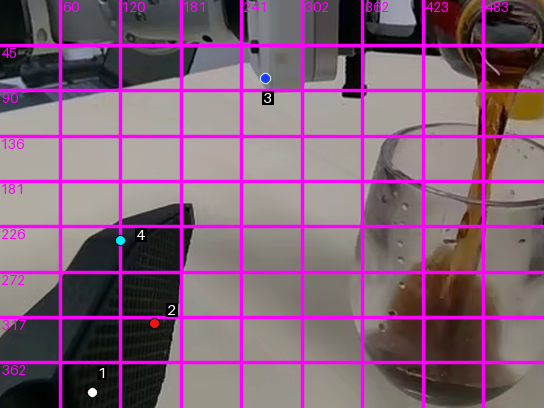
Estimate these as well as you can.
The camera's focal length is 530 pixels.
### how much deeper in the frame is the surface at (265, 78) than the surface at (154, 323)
149 mm

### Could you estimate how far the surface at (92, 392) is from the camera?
64 mm

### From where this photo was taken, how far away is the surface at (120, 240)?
79 mm

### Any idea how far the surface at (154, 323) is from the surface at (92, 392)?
19 mm

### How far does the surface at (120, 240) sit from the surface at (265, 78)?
165 mm

